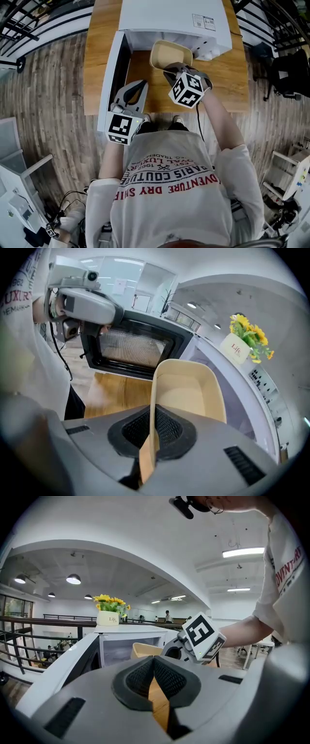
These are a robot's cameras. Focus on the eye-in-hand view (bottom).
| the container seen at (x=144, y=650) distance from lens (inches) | 10.1 |
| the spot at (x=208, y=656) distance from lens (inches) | 4.6 |
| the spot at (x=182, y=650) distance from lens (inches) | 6.9 |
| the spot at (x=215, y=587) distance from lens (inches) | 130.2 |
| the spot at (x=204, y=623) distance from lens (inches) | 5.1 |
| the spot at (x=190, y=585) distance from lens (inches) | 85.0 |
